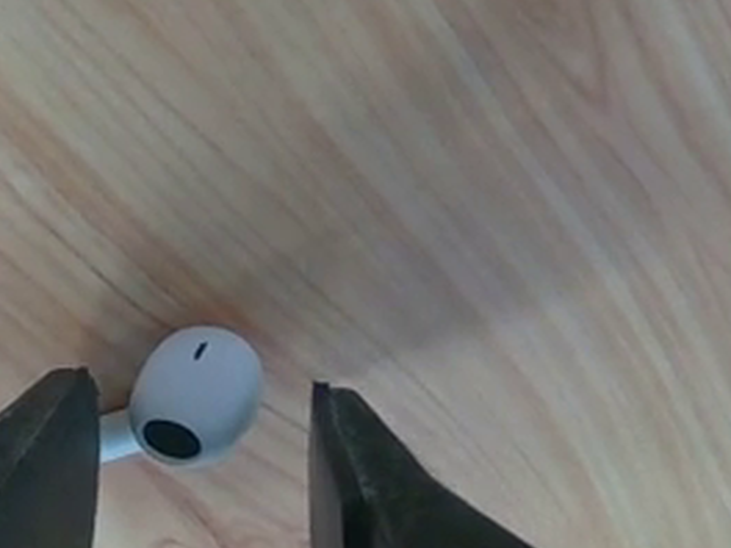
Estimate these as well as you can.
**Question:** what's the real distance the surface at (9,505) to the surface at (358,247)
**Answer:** 0.062 m.

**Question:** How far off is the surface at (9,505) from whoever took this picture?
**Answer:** 0.098 m.

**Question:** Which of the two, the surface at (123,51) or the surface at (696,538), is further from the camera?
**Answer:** The surface at (696,538).

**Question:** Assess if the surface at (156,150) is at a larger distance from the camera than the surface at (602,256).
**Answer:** No.

